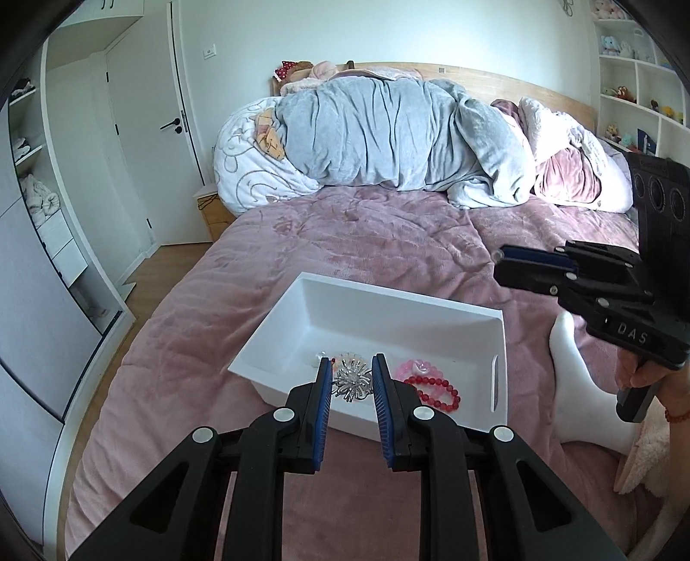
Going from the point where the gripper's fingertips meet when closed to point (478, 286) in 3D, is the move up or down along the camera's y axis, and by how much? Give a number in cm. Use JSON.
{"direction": "up", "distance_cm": 5.7}

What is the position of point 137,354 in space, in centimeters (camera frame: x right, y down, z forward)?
(-36.8, 9.8, 34.9)

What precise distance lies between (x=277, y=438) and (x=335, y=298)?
31.2 centimetres

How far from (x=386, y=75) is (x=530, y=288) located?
0.973m

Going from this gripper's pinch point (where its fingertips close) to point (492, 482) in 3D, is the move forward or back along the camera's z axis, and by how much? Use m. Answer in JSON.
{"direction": "back", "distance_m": 0.079}

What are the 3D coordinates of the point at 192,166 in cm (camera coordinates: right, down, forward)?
(-106.6, -90.4, 143.1)

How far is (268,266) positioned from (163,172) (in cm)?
175.8

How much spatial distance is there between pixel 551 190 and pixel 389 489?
3.443 ft

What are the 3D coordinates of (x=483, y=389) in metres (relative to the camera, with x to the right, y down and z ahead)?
(0.183, 0.122, 0.308)

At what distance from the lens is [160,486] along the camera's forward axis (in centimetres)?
4.1

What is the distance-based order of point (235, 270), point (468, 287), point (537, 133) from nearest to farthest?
point (468, 287) < point (235, 270) < point (537, 133)

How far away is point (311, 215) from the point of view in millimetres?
734

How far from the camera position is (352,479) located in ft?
0.818

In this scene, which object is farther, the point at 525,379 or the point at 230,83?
the point at 230,83

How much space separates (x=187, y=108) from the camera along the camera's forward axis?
1.146 meters

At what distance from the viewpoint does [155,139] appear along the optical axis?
1.262 meters

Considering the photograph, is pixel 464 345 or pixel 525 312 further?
pixel 525 312

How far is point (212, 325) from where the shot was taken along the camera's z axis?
16.07 inches

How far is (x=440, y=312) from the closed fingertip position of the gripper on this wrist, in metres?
0.230

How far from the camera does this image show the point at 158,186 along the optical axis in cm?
155.6

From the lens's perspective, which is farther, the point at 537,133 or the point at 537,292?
the point at 537,133

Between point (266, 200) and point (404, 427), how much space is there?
0.859m

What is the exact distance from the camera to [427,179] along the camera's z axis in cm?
81.6

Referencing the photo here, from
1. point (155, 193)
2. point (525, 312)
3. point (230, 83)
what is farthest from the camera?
point (155, 193)

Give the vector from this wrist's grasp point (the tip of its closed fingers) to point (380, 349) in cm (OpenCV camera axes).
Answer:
(5.0, 4.4, 26.6)

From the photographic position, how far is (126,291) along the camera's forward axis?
1.522 meters
